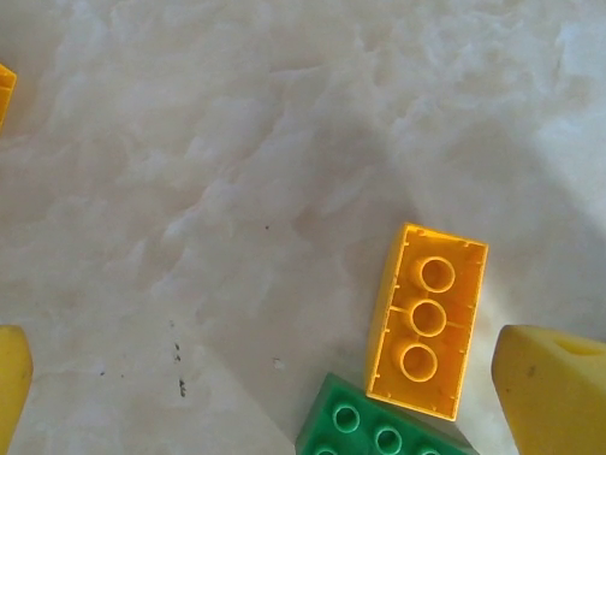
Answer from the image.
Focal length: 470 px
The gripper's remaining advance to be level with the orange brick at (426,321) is 6.4 cm.
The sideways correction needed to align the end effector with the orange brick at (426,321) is 6.1 cm to the right.
